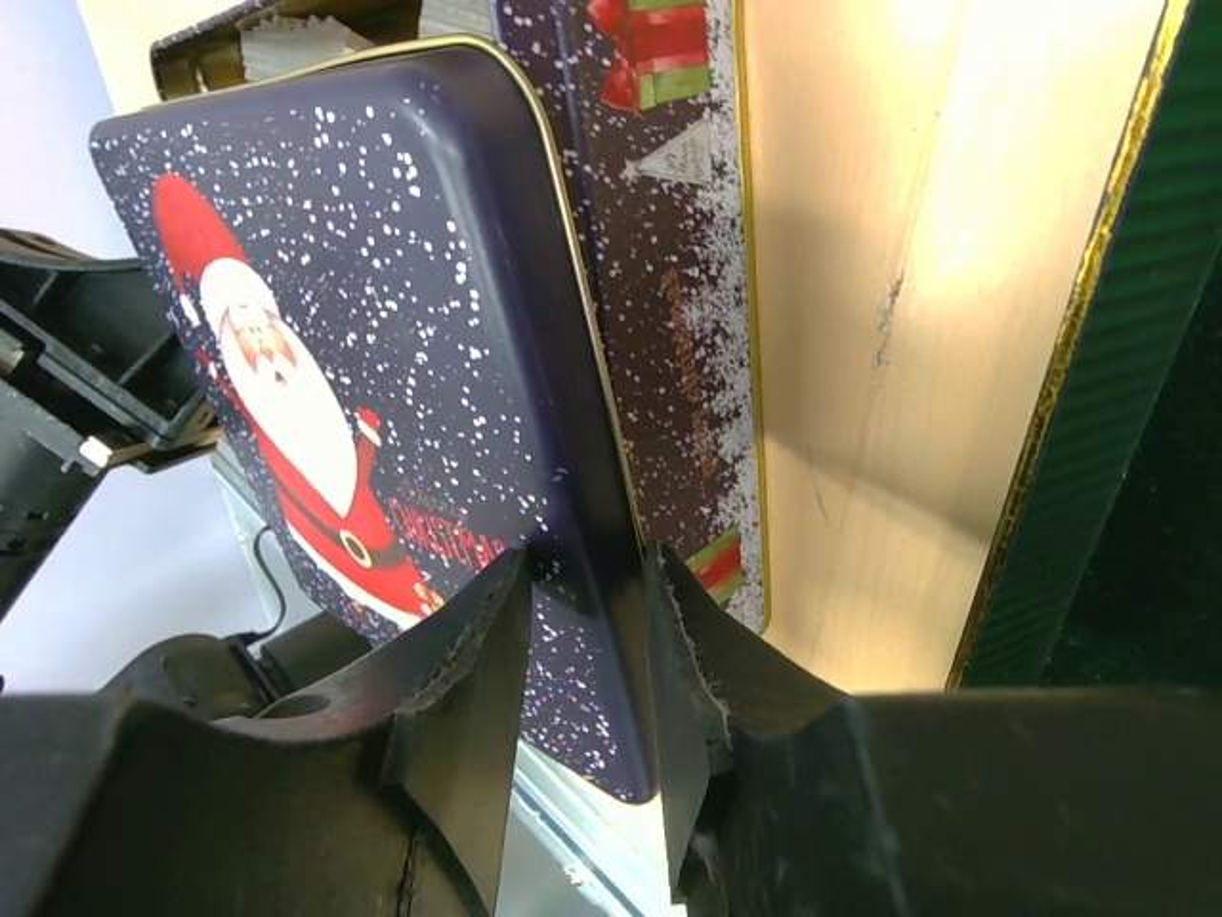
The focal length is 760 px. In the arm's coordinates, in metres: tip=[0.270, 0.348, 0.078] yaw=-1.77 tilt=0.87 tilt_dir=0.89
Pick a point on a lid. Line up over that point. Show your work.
Lid: at (363, 287)
Spot straight below the gripper: (588, 561)
Offset right in the image ≈ -0.037 m
Offset up in the image ≈ 0.052 m
Image right, in the arm's axes = (cos(yaw), sin(yaw)) = (cos(-1.77), sin(-1.77)) = (-0.198, -0.980)
Image up, in the arm's axes = (-sin(yaw), cos(yaw)) = (0.980, -0.198)
Move = offset right × image right + offset up × image up = -0.037 × (-0.198, -0.980) + 0.052 × (0.980, -0.198) = (0.058, 0.026) m
Target = tip + move = (0.270, 0.348) + (0.058, 0.026) = (0.328, 0.374) m
Distance to move = √(0.058² + 0.026²) = 0.064 m
Lined up already (within 0.02 m)? 0.064 ≥ 0.02, so no
